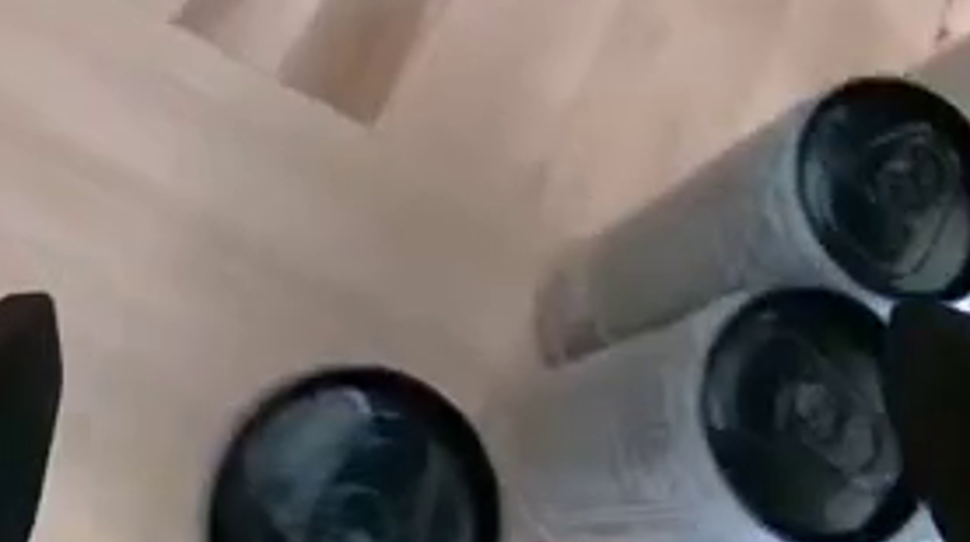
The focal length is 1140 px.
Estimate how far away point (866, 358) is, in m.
0.240
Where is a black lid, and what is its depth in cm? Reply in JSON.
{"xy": [351, 512], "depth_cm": 35.4}
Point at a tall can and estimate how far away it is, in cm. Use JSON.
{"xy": [849, 201], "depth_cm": 25.3}
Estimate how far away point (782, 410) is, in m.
0.231
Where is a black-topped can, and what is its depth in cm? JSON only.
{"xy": [702, 445], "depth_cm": 22.5}
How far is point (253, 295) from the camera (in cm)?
36.9
